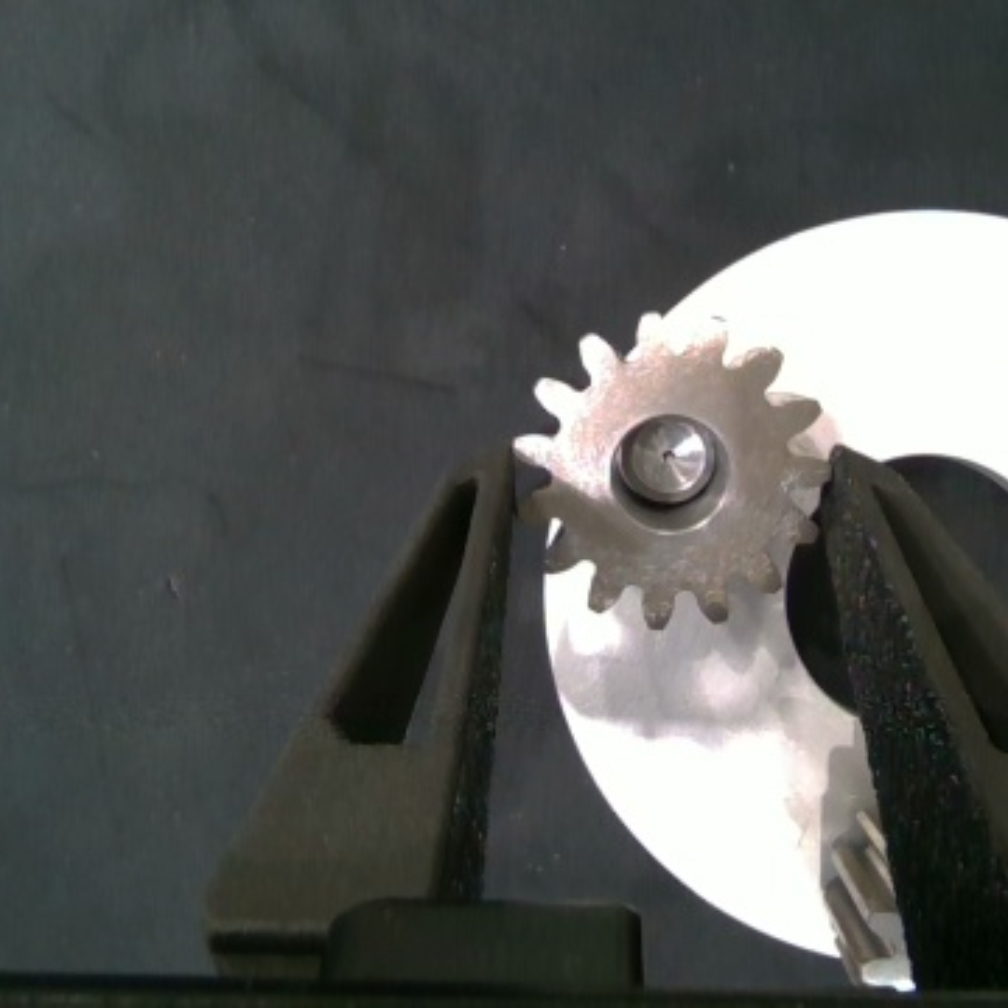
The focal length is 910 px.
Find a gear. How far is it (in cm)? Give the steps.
Pixel: (667, 460)
Edges: (634, 584), (714, 330)
Size in pixels = √((714 - 634)² + (584 - 330)²) = 266 px
Physical size ≈ 3.3 cm
Distance = focal length × physical size / size in pixels = 910 × 3.3 / 266 = 11.3 cm
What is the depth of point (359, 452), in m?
0.173
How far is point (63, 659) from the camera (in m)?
0.176
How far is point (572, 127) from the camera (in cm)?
17.1
